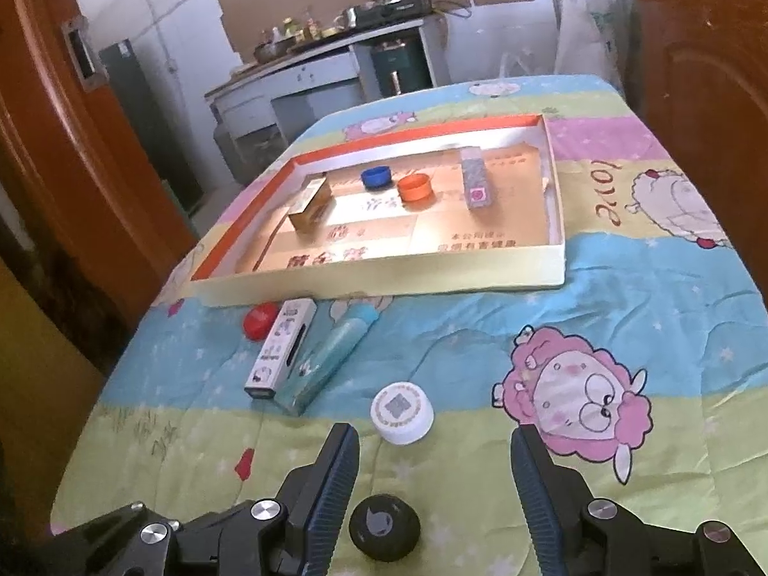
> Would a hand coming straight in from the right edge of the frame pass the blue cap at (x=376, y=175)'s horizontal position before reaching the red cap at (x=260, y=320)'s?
Yes
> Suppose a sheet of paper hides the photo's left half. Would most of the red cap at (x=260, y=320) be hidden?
Yes
